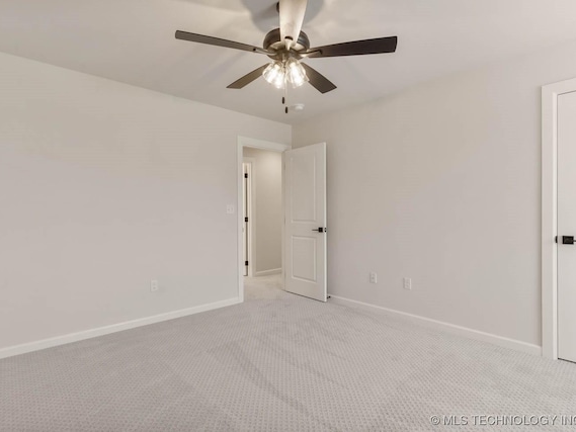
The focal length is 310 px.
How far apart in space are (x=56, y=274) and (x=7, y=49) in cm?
186

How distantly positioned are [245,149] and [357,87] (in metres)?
2.71

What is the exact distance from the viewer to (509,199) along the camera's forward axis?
8.62 ft

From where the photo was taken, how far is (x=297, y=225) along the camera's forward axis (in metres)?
4.40

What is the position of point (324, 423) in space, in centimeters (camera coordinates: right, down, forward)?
(20, 115, 173)

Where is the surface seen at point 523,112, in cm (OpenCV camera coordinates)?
(193, -84, 255)

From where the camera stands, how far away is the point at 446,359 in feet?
8.02

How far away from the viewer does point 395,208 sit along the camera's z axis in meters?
3.42

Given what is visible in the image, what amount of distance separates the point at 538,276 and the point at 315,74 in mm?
2351

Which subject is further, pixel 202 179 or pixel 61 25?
pixel 202 179

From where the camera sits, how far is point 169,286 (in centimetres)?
347

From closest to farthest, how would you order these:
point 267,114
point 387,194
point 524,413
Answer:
1. point 524,413
2. point 387,194
3. point 267,114

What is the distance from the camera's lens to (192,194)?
3.64 metres

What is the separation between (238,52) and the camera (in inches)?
97.6

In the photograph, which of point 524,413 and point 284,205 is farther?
point 284,205

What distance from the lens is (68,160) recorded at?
9.30 feet

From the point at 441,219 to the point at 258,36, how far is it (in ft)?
7.56

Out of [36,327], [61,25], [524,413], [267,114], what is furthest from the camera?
[267,114]

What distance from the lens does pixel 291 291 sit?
14.9ft

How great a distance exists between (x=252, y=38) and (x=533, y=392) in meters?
3.03

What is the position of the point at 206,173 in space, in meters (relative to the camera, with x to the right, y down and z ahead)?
(-0.98, -0.51, 3.75)

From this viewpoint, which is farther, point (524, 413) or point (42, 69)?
point (42, 69)

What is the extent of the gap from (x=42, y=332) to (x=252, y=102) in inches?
120
